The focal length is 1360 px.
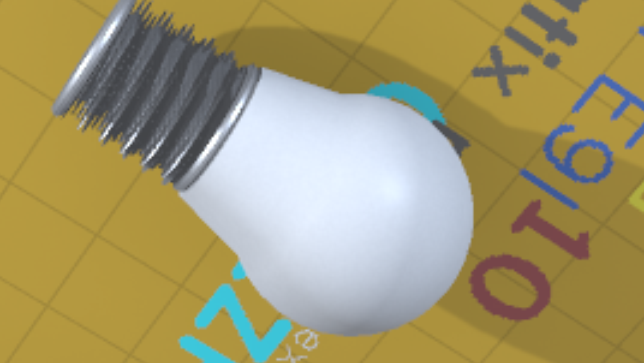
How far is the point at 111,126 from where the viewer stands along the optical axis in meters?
0.219

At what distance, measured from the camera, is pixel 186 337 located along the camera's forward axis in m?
0.274

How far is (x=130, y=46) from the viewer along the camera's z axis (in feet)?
0.716

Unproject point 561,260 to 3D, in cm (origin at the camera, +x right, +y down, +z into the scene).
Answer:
(4.6, 1.5, 26.4)

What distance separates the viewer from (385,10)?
243 mm

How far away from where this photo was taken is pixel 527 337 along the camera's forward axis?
0.890 feet

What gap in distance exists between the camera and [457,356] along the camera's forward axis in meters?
0.274

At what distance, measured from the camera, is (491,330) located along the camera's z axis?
0.271 metres

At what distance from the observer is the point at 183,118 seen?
0.719 feet

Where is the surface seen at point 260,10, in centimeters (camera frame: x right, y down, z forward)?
(-1.1, -3.1, 24.4)

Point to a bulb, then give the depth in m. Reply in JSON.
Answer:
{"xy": [287, 171], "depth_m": 0.218}
